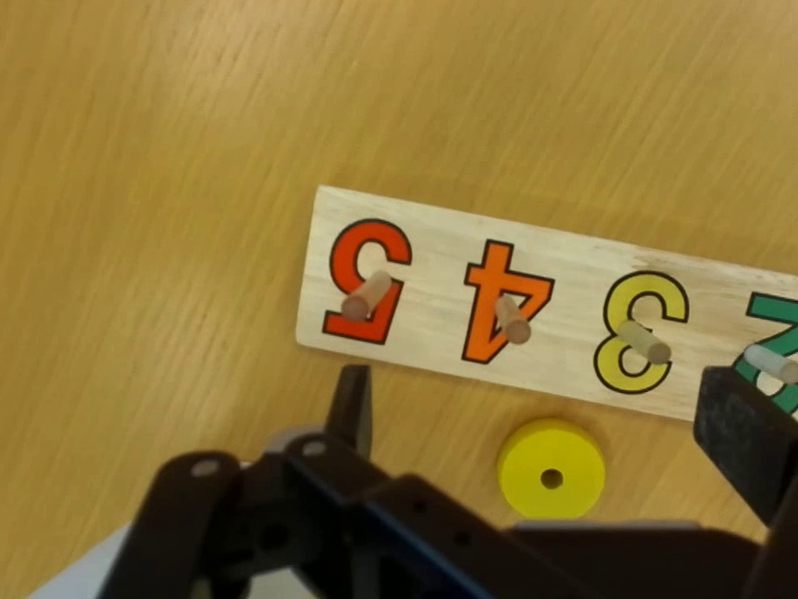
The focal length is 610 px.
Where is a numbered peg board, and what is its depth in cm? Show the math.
Location: (583, 281)
Edge pixels: (613, 405), (643, 248)
Apparent size = √((643 − 613)² + (405 − 248)²) = 160 px
Physical size ≈ 5.3 cm
Depth = focal length × physical size / apparent size = 610 × 5.3 / 160 = 20.2 cm
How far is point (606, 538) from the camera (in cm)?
9.4
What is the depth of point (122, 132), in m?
0.206
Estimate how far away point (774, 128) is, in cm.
19.6
